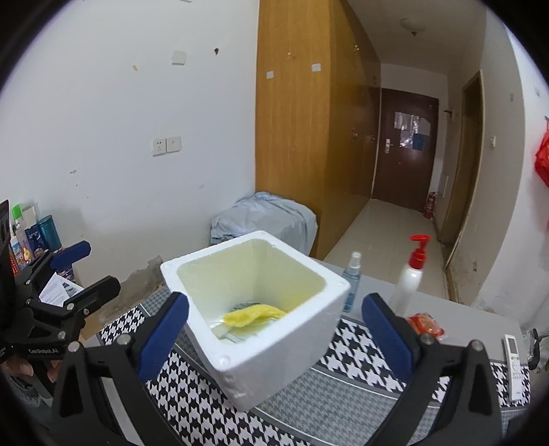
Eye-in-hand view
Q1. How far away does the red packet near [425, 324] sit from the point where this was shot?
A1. 30.5 cm

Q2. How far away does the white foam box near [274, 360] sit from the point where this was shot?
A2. 17.6 cm

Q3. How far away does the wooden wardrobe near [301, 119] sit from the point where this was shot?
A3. 125.2 cm

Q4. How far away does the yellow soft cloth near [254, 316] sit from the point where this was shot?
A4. 23.3 cm

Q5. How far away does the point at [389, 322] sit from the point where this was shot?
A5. 7.7 cm

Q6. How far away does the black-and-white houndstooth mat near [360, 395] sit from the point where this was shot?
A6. 22.6 cm

